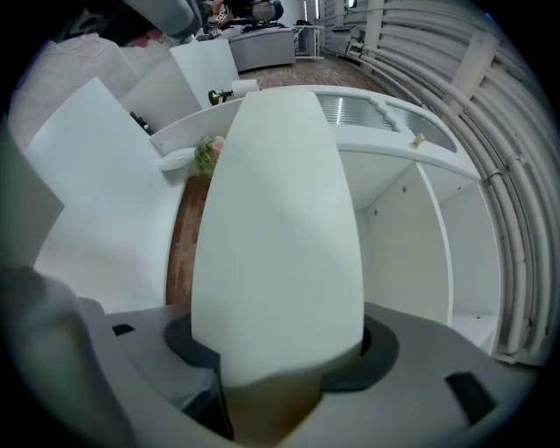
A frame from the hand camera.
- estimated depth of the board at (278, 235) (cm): 6
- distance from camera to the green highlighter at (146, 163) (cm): Not in frame
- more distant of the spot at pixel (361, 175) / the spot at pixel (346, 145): spot at pixel (361, 175)
